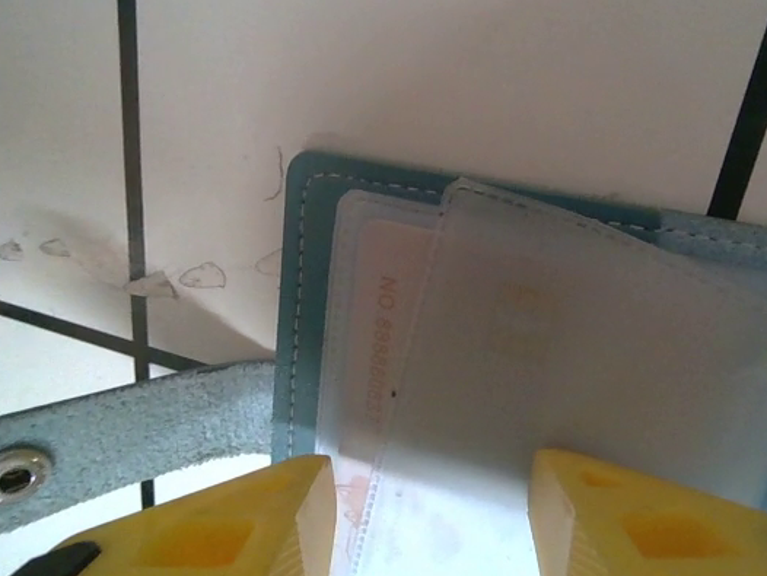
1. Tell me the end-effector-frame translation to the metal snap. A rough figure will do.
Expressed in the hand's own frame, the displacement to the metal snap is 7 centimetres to the left, 0 centimetres up and 0 centimetres back.
